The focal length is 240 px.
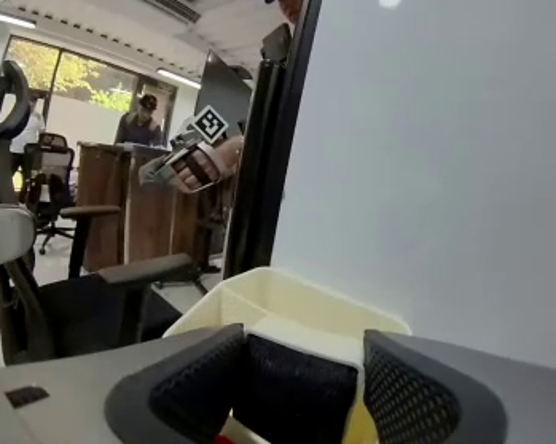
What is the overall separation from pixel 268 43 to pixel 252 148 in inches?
23.82

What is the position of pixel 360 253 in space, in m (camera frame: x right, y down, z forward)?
(0.056, 0.022, 0.156)

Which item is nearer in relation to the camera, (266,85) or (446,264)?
(446,264)

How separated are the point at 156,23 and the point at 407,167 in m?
3.629

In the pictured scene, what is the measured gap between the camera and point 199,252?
218.8cm

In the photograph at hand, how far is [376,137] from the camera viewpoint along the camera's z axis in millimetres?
144

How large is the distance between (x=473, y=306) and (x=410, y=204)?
0.078 m

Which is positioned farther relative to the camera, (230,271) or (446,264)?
(230,271)

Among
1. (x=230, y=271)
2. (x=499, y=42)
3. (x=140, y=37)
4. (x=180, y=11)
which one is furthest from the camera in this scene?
(x=140, y=37)

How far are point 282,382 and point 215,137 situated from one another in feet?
1.656

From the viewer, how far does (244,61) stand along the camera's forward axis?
376.2cm

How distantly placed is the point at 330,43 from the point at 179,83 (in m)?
4.862

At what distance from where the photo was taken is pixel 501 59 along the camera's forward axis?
9.4 centimetres

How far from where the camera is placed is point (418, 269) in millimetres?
137

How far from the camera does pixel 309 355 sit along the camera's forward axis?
90 millimetres

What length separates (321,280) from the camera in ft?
0.566

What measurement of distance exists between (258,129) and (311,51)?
75mm

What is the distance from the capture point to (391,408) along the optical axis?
7.5 cm

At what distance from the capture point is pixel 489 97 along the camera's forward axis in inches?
4.04

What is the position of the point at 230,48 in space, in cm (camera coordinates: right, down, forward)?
(-84.7, -280.9, 337.2)

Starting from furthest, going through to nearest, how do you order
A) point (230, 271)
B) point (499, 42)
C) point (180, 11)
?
point (180, 11) → point (230, 271) → point (499, 42)

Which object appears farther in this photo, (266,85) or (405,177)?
(266,85)

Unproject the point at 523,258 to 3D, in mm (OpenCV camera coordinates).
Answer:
(144, 25, 101)
